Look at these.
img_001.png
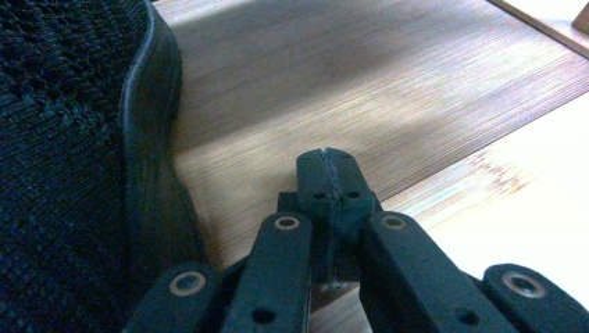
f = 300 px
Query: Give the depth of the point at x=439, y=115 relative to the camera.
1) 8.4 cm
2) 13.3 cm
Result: 2
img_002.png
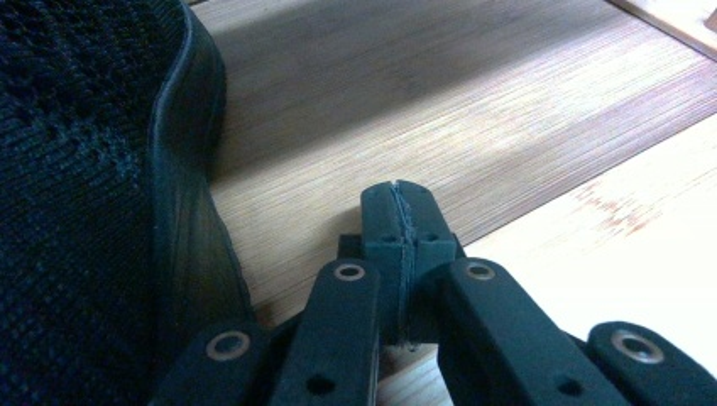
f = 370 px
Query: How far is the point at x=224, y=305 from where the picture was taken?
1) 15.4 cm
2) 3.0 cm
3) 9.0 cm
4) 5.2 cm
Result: 3
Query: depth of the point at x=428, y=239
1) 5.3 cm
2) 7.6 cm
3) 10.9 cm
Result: 2
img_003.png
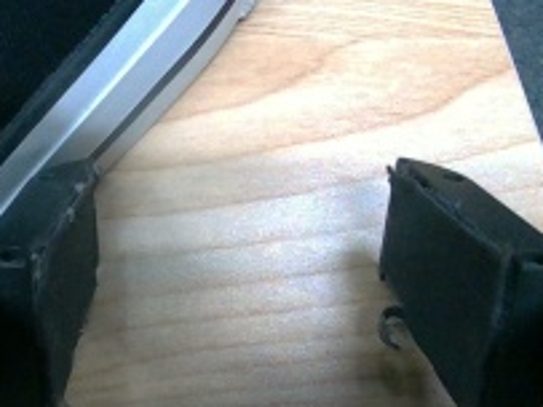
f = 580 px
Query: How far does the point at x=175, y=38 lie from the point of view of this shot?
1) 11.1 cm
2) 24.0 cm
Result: 1
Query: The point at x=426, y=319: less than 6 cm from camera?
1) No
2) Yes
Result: 1
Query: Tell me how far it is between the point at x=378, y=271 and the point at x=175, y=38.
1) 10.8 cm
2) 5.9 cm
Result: 2
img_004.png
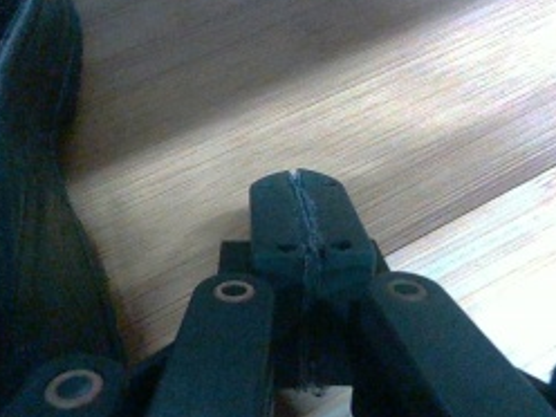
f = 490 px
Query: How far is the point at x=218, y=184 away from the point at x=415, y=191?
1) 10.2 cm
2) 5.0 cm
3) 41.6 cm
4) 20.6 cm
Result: 2
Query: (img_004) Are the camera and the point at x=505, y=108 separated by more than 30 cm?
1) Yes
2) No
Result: 2
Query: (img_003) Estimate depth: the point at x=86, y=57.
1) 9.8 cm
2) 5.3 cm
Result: 1
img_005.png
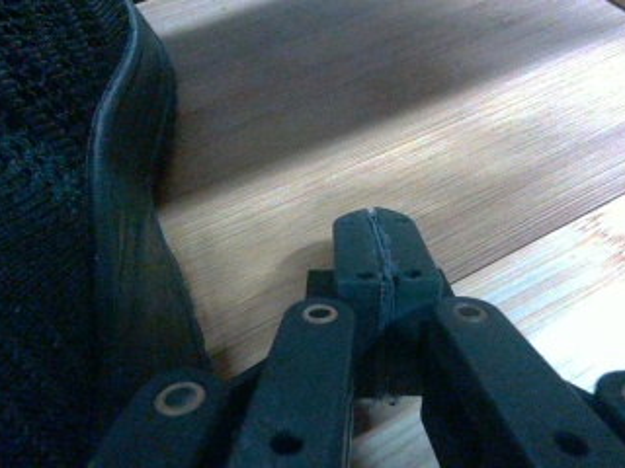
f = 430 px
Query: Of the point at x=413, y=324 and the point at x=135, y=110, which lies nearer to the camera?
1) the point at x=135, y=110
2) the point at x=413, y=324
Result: 2
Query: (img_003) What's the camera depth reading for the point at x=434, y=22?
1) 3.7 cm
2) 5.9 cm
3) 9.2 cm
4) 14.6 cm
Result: 4
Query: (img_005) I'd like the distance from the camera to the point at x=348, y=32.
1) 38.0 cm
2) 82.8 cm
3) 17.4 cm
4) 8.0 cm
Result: 3
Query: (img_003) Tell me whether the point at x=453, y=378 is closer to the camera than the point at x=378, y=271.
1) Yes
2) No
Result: 1
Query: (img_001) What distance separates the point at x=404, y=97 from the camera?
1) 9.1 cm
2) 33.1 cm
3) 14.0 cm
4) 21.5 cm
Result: 3
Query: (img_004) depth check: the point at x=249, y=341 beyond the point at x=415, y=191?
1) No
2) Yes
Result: 1
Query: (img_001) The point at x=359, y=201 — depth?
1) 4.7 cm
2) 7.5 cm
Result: 2
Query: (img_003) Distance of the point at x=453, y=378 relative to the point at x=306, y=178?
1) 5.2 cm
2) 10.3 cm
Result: 1
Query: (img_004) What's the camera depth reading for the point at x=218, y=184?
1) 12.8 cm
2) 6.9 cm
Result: 1
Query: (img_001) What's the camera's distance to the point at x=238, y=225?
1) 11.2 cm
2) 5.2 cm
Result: 1
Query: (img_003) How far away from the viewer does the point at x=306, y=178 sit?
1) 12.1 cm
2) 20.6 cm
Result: 1
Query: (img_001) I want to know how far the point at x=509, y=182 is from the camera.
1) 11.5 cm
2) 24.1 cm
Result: 1
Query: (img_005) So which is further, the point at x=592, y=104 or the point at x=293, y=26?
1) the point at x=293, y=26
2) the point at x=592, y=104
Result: 1
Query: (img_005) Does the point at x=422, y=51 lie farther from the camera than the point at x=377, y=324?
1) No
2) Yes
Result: 2
